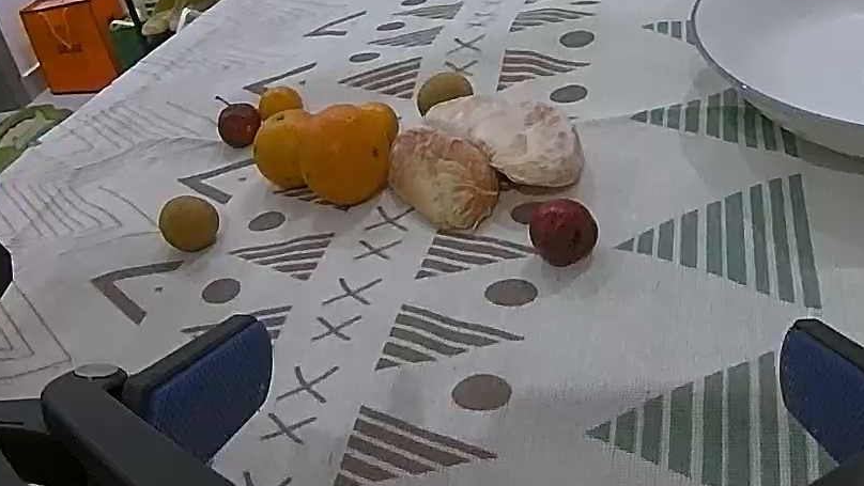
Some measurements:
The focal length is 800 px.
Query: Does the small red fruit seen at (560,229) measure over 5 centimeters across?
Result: no
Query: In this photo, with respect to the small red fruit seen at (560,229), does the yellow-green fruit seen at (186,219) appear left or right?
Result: left
